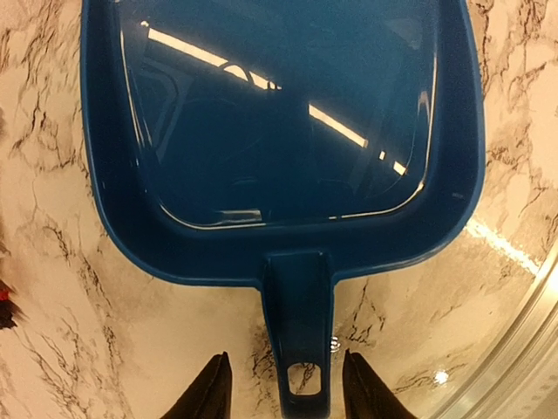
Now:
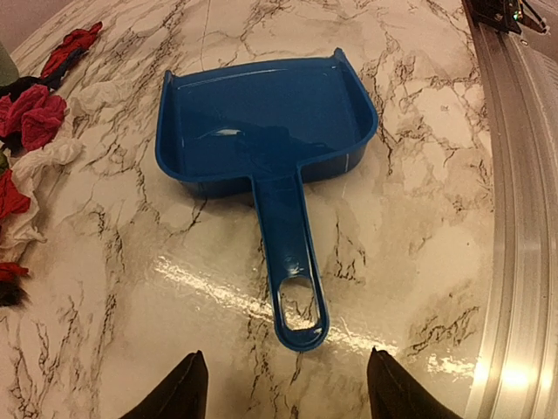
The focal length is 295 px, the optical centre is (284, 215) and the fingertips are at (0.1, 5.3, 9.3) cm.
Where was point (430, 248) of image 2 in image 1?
[453, 316]
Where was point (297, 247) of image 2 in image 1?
[312, 342]
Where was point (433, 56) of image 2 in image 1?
out of view
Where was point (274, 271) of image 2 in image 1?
[283, 358]
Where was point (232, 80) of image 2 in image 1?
out of view
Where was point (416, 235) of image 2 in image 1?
[446, 303]
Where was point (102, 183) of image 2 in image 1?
[42, 183]
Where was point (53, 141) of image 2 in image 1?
out of view
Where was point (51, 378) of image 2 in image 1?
[77, 378]
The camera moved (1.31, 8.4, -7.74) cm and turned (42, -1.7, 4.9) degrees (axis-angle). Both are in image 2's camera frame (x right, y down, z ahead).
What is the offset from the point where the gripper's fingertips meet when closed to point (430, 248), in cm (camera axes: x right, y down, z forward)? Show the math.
Same point in image 1: (453, 316)
Lens distortion: large, but it mostly cancels out here
With the camera's turn undone = (453, 316) rotated by (-42, 1.7, -4.9) degrees = (656, 713)
Shift in y = 713 - 248 = 465 px
Pixels from centre = 713 - 215 = 498 px
Depth = (focal length * move down - pixels from centre * move ahead) / shift = (295 * 8.4 - 498 * (-7.74)) / 465 = (2478 - (-3854.52)) / 465 = 6332.52 / 465 = 13.6 cm
Right of the camera: about 7.4 cm
Down from the camera: about 1.7 cm
Offset = (right, down, depth) - fingertips = (7.4, 1.7, 13.6) - (0.1, 5.3, 9.3) = (7.3, -3.6, 4.3) cm
Between the fingers? no
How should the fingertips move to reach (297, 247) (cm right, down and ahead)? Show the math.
Same point in image 1: (312, 342)
Lens distortion: small
With the camera's turn undone = (312, 342) rotated by (-42, 1.7, -4.9) degrees = (401, 849)
Shift in y = 849 - 247 = 602 px
Pixels from centre = 849 - 215 = 634 px
Depth = (focal length * move down - pixels from centre * move ahead) / shift = (295 * 8.4 - 634 * (-7.74)) / 602 = (2478 - (-4907.16)) / 602 = 7385.16 / 602 = 12.3 cm
Right of the camera = (x - centre x) * depth / focal length = (297 - 284) * 12.3 / 295 = 0.5 cm
Down from the camera = (y - centre y) * depth / focal length = (247 - 215) * 12.3 / 295 = 1.3 cm
Offset = (right, down, depth) - fingertips = (0.5, 1.3, 12.3) - (0.1, 5.3, 9.3) = (0.4, -4.0, 3.0) cm
Between the fingers? no
